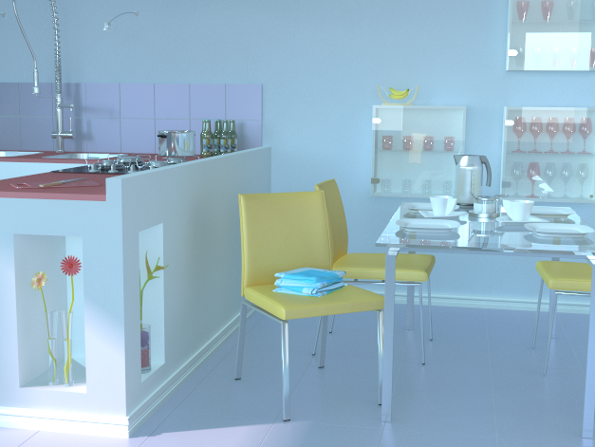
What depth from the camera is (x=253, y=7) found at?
433 cm

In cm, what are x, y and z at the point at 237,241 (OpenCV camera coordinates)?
(-27, 8, 382)

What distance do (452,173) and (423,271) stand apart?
0.94 metres

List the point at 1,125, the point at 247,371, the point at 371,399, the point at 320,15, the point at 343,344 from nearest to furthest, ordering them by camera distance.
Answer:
the point at 371,399 → the point at 247,371 → the point at 343,344 → the point at 320,15 → the point at 1,125

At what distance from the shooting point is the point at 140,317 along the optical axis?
2798mm

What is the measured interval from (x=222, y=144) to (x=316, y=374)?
56.7 inches

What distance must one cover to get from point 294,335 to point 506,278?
3.96ft

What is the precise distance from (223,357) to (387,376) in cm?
92

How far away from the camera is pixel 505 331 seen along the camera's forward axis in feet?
12.6

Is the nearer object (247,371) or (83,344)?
(83,344)

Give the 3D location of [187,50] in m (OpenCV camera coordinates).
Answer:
(-0.58, -0.91, 4.43)

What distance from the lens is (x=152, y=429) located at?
2664mm

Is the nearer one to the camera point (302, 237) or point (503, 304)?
point (302, 237)

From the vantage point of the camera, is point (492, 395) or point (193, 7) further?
point (193, 7)

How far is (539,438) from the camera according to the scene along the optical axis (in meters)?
2.62

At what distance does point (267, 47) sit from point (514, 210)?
178 cm

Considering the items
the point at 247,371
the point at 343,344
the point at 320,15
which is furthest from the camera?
the point at 320,15

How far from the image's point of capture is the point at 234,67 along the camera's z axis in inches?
173

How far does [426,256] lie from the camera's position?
11.8ft

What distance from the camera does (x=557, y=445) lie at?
2.57m

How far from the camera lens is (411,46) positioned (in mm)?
4198

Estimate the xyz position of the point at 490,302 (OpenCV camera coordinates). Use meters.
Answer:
(0.98, 0.40, 4.29)

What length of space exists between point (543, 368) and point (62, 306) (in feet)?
6.08
